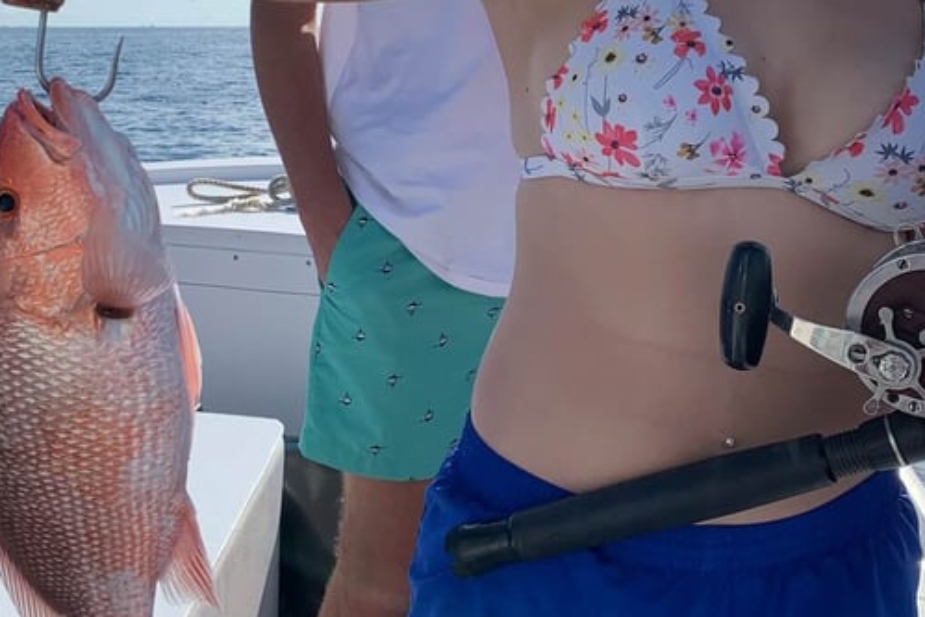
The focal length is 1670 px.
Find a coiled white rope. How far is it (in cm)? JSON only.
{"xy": [240, 195], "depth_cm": 288.1}
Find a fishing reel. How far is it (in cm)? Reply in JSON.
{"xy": [896, 327], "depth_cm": 87.4}
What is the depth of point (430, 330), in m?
1.363
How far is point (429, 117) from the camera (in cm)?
137.2
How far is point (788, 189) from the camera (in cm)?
95.1
